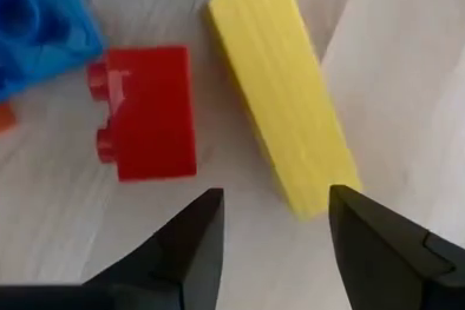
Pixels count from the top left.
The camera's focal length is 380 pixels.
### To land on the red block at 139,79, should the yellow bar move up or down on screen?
down

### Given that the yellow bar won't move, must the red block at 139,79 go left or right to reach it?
right

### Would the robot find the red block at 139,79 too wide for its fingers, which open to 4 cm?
no

